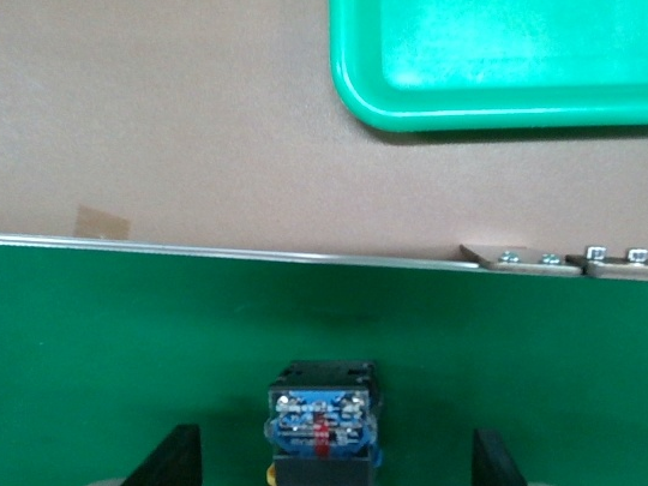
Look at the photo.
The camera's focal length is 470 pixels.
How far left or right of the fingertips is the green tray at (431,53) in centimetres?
4.0 right
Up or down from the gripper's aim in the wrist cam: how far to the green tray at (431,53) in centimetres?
15.5 up
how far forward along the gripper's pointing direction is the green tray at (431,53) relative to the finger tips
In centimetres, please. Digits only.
7.2
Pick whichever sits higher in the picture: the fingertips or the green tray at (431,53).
the green tray at (431,53)
